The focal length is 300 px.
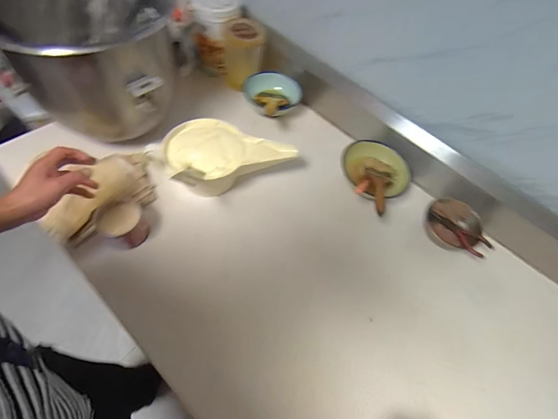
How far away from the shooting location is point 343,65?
88.4cm

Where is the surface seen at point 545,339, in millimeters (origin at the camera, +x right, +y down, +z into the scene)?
(555, 270, 628)

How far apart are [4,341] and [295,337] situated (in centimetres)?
47.5

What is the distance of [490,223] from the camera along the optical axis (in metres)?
0.730

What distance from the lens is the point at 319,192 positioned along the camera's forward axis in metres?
0.765

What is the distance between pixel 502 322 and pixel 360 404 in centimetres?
35.4

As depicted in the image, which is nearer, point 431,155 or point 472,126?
point 472,126

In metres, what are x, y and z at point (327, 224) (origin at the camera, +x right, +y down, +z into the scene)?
(0.118, 0.036, 0.731)

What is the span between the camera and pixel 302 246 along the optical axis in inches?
27.70

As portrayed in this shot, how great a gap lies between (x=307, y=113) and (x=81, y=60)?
59.1 centimetres

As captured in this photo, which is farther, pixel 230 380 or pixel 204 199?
pixel 204 199

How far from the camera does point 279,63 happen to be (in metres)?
0.902

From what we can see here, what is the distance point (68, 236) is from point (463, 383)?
842 mm

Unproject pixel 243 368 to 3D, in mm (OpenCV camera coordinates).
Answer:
(-66, 299, 567)

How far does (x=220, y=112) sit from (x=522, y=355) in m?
0.945

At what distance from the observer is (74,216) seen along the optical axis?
2.097 ft

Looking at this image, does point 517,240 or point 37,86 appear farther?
point 517,240

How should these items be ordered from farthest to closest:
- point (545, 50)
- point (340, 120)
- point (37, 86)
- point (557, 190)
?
point (340, 120) → point (557, 190) → point (37, 86) → point (545, 50)

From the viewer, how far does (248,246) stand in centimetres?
69.4

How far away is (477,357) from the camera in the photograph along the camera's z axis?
606 mm

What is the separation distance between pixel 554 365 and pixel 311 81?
2.870 feet

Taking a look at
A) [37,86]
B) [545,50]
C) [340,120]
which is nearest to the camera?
[545,50]

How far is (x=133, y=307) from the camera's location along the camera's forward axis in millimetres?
599
